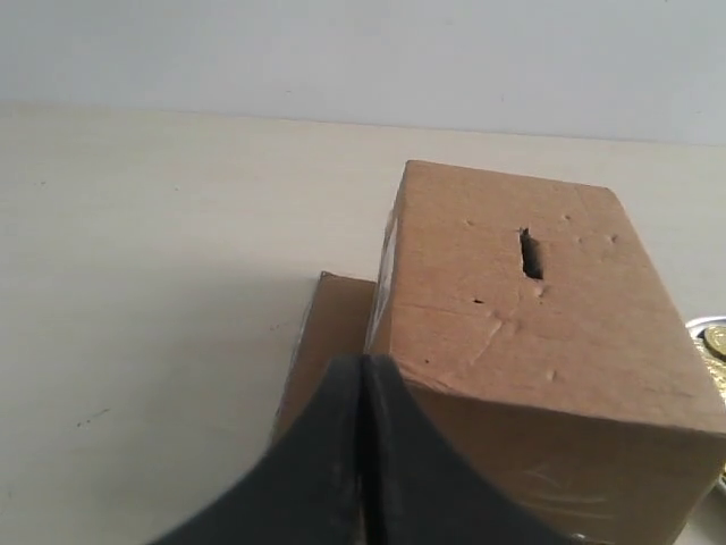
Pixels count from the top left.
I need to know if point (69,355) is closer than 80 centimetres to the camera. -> Yep
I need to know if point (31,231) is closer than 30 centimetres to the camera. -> Nope
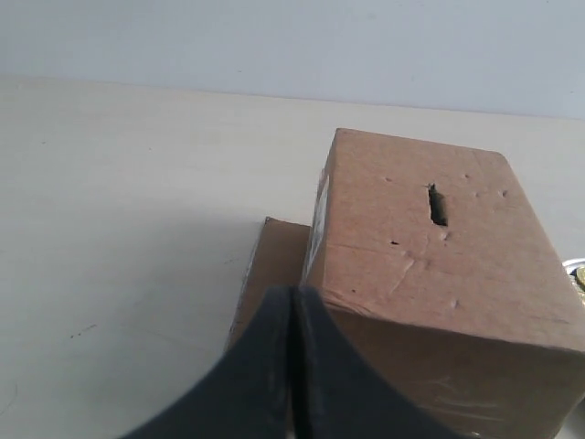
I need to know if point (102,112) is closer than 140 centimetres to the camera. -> Yep
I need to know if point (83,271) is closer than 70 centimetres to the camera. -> Yep
